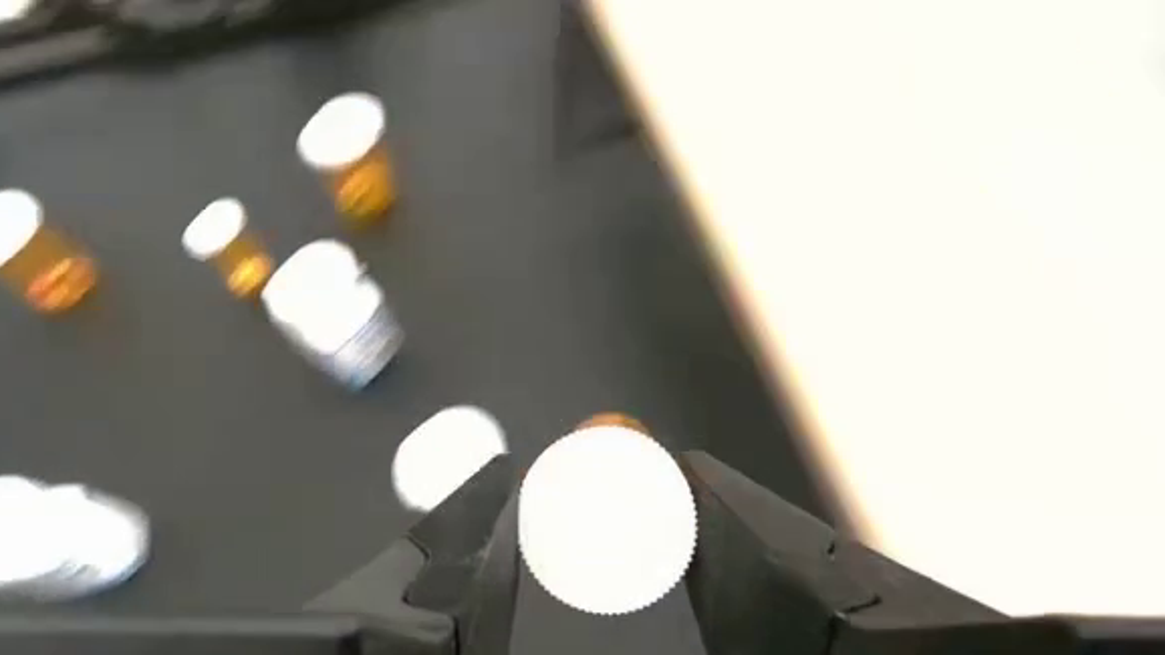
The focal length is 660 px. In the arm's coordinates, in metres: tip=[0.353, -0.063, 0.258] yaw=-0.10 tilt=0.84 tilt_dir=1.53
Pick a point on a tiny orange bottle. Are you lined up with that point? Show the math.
Tiny orange bottle: pixel (605, 518)
Where the gripper would land if lowered straight down: (594, 475)
Gap right in the picture ~ 0.001 m
Gap up in the picture ~ -0.011 m
Picture right, in the arm's axes = (cos(yaw), sin(yaw)) = (cos(-0.10), sin(-0.10)) = (0.995, -0.100)
Picture up, in the arm's axes = (-sin(yaw), cos(yaw)) = (0.100, 0.995)
Move = gap right * picture right + gap up * picture up = 0.001 * (0.995, -0.100) + (-0.011) * (0.100, 0.995) = (0.000, -0.011) m
Goal = tip + move = (0.353, -0.063) + (0.000, -0.011) = (0.353, -0.074) m
Distance to move = sqrt(0.000**2 + (-0.011)**2) = 0.011 m
Lined up (within 0.02 m)? 0.011 < 0.02, so yes
